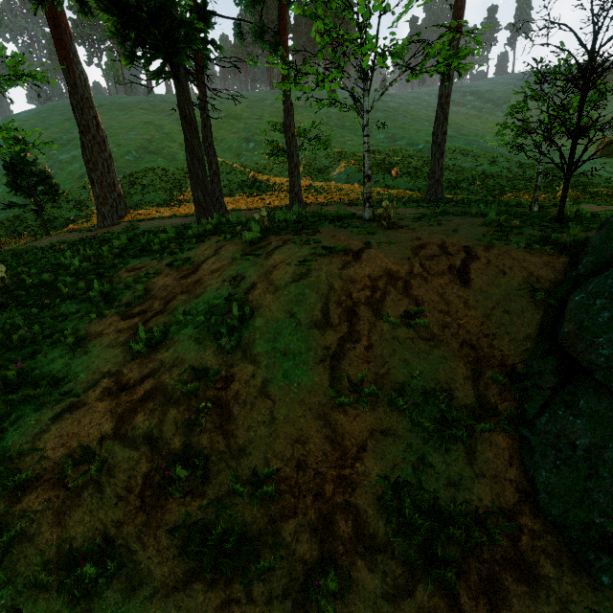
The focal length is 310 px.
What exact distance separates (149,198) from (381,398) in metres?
28.3

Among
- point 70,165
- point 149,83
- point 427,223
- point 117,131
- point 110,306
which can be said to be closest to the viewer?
point 110,306

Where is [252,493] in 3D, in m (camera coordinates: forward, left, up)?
(4.54, 0.80, -2.78)

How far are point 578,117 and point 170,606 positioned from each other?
42.6ft

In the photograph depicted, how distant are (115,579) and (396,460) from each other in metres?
4.10

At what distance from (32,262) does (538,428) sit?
1640 cm

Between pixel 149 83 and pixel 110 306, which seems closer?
pixel 110 306

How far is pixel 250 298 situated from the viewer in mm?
6086

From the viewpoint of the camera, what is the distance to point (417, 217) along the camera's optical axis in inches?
407

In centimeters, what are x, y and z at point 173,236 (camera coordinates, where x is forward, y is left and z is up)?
(1113, 482, 256)

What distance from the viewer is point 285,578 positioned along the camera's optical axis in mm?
4137

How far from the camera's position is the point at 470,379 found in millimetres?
5207

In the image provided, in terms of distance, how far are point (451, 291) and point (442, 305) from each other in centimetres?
39

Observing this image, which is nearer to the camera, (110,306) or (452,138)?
(110,306)

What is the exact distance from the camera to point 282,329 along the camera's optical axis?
18.1ft

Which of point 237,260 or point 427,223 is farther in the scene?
point 427,223

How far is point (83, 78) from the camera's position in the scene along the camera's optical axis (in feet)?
62.3

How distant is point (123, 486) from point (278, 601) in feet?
8.59

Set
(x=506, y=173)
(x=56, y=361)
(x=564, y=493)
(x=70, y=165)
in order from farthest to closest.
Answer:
(x=70, y=165)
(x=506, y=173)
(x=56, y=361)
(x=564, y=493)

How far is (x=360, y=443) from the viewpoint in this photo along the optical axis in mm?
4941

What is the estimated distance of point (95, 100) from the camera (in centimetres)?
6469

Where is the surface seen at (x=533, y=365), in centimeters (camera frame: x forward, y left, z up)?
(510, -378, -98)

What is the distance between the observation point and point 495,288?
19.2 feet
